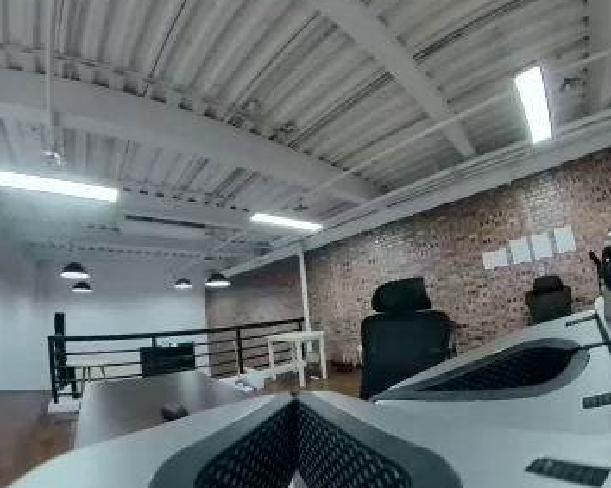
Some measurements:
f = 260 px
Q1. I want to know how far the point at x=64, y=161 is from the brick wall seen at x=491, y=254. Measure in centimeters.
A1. About 553cm

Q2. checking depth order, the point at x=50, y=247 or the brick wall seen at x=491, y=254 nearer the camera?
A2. The brick wall seen at x=491, y=254

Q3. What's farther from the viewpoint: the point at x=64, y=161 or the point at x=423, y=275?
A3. The point at x=423, y=275

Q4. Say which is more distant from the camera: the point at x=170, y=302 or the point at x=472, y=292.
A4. The point at x=170, y=302

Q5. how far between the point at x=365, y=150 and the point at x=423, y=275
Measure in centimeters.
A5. About 202cm

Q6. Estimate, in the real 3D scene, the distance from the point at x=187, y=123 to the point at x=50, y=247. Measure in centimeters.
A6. About 578cm

